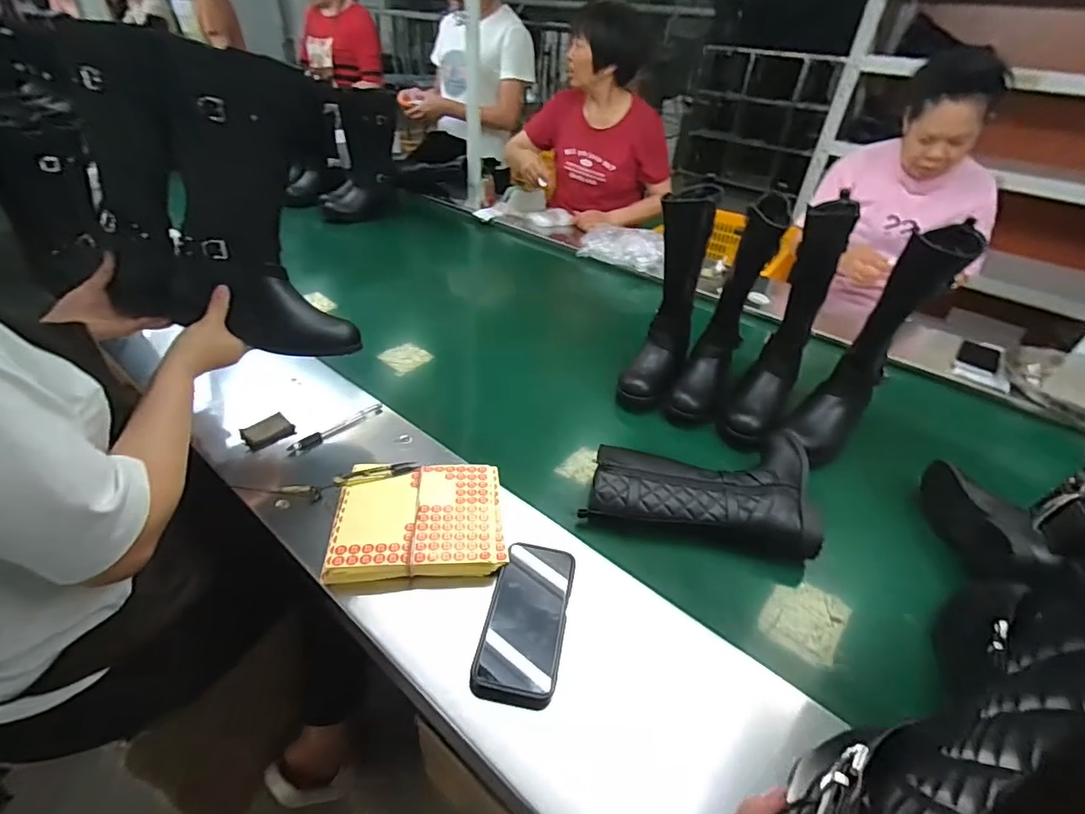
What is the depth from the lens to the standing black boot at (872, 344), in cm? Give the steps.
Edges: (969, 219), (804, 448)
True span parallel to the image plane ≈ 43.1 cm
Apparent span = √((969 − 804)² + (448 − 219)²) = 282 px
Focal length ≈ 510 px
Distance from the camera = focal length × true span ÷ apparent span = 510 × 43.1 ÷ 282 = 77.9 cm
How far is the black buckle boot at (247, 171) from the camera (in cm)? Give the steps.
Edges: (257, 56), (269, 352)
True span parallel to the image plane ≈ 40.3 cm
Apparent span = √((269 − 257)² + (352 − 56)²) = 296 px
Distance from the camera = focal length × true span ÷ apparent span = 510 × 40.3 ÷ 296 = 69.4 cm
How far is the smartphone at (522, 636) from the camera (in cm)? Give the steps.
Edges: (542, 546), (507, 704)
True span parallel to the image plane ≈ 16.6 cm
Apparent span = √((542 − 507)² + (704 − 546)²) = 162 px
Distance from the camera = focal length × true span ÷ apparent span = 510 × 16.6 ÷ 162 = 52.3 cm
